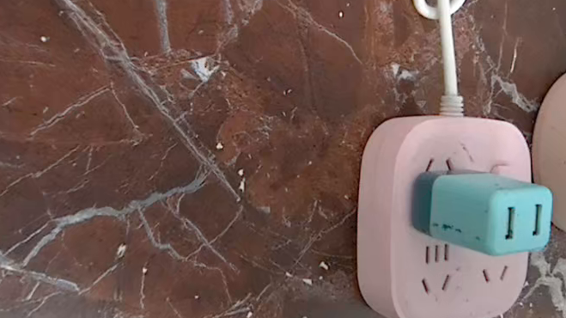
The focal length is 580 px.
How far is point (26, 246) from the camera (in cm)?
22.0
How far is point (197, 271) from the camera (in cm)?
25.3
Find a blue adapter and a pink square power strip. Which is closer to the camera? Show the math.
Blue adapter: at (485, 216), depth: about 23.4 cm
Pink square power strip: at (427, 297), depth: about 27.9 cm
Depths: 23.4 < 27.9
Closer to the camera: blue adapter
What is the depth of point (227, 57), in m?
0.257
